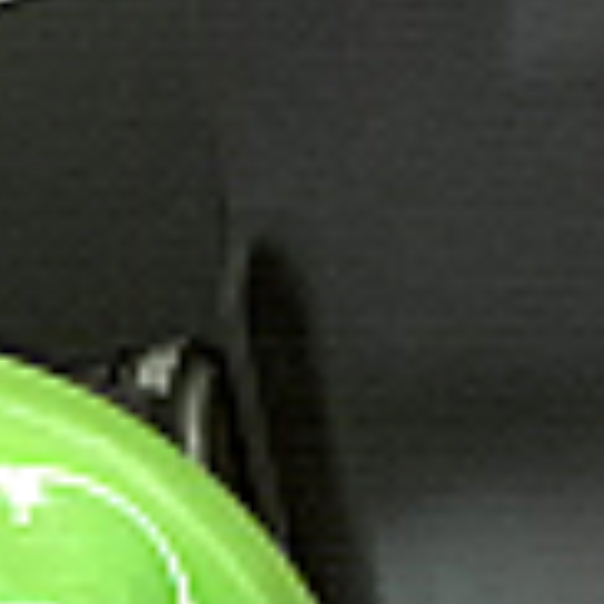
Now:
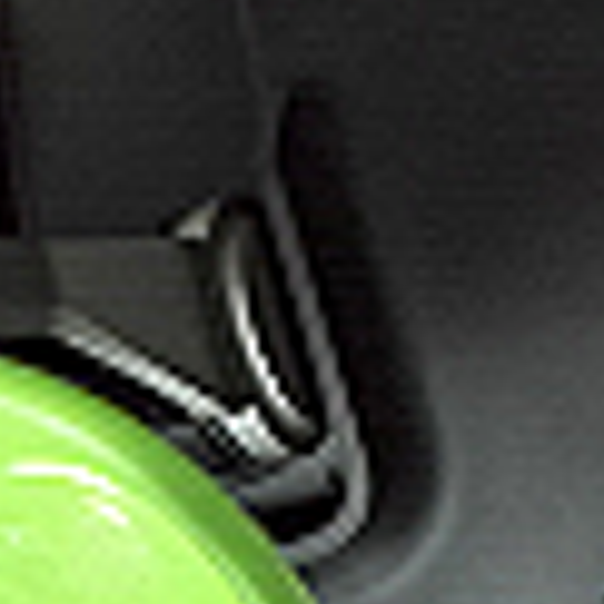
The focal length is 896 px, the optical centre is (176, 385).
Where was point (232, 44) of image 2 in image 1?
[198, 179]
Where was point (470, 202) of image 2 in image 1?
[438, 386]
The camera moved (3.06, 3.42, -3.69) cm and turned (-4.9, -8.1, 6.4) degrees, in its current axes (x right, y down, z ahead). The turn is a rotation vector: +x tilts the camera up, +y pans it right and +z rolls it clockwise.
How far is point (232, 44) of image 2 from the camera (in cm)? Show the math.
Match in image 1: (198, 179)
Lens distortion: small
With the camera's turn undone = (198, 179) rotated by (4.9, 8.1, -6.4) degrees = (299, 85)
Disparity in x = 299 - 232 = 67 px
Pixels from centre = 299 - 176 = 123 px
Depth = (focal length * move right - pixels from centre * move ahead) / disparity = (896 * 3.06 - 123 * (-3.69)) / 67 = (2741.76 - (-453.87)) / 67 = 3195.63 / 67 = 47.7 cm
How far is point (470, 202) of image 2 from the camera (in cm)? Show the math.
Match in image 1: (438, 386)
Lens distortion: small
With the camera's turn undone = (438, 386) rotated by (4.9, 8.1, -6.4) degrees = (578, 269)
Disparity in x = 578 - 470 = 108 px
Pixels from centre = 578 - 176 = 402 px
Depth = (focal length * move right - pixels from centre * move ahead) / disparity = (896 * 3.06 - 402 * (-3.69)) / 108 = (2741.76 - (-1483.38)) / 108 = 4225.14 / 108 = 39.1 cm
